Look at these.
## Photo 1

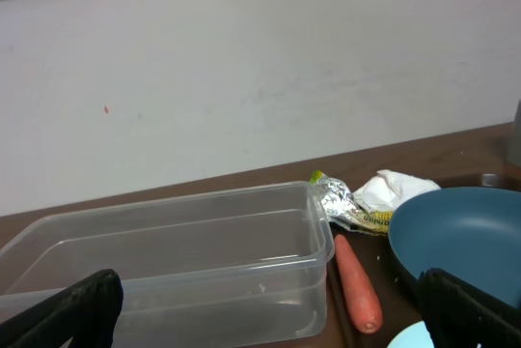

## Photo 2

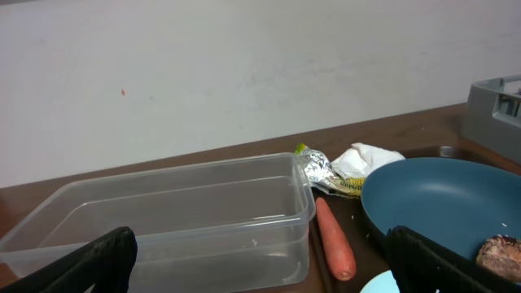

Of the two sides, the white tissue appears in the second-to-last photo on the right.
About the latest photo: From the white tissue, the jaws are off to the left as seen in the photo.
